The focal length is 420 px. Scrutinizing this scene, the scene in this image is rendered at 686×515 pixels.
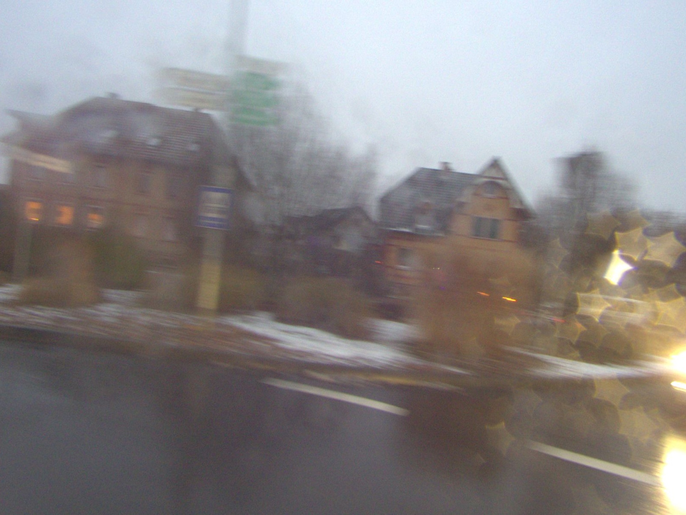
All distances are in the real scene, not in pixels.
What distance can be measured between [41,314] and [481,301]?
274 inches

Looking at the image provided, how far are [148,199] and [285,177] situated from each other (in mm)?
22762

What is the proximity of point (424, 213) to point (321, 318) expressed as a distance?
73.8 ft

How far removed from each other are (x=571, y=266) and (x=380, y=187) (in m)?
8.07

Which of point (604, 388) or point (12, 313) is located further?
point (604, 388)

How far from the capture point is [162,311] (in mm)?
8121

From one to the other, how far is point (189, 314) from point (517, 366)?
20.1 feet

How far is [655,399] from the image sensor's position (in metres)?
6.23

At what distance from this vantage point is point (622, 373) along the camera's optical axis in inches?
310

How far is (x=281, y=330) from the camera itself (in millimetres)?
7523

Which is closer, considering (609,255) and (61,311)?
(61,311)

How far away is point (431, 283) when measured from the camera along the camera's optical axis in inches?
293

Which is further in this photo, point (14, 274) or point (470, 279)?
point (14, 274)

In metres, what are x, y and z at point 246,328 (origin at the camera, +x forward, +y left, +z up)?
(7.49, 1.68, -1.20)

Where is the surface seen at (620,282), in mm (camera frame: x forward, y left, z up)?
(15064, -10182, -889)

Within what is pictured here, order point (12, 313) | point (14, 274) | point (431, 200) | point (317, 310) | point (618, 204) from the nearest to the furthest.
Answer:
point (12, 313)
point (317, 310)
point (14, 274)
point (618, 204)
point (431, 200)

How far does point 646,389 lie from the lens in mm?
7345

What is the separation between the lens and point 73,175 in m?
10.1

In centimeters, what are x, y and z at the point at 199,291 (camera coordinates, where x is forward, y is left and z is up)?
(921, 307, -70)

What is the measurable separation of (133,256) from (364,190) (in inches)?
291

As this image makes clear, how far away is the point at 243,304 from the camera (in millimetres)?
9963

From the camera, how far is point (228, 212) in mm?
6679

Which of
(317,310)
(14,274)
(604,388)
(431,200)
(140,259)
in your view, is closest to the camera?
(604,388)
